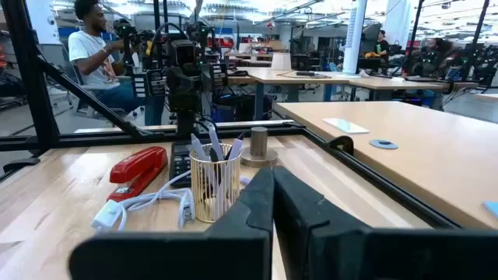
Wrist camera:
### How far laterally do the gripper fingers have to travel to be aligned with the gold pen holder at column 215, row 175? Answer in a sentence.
To be in line with the gold pen holder, the fingertips should slide 60 millimetres left.

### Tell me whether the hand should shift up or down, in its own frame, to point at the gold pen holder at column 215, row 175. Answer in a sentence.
For pointing at the gold pen holder at column 215, row 175, the required vertical shift in the gripper's frame is down.

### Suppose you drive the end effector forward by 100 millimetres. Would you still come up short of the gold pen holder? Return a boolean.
True

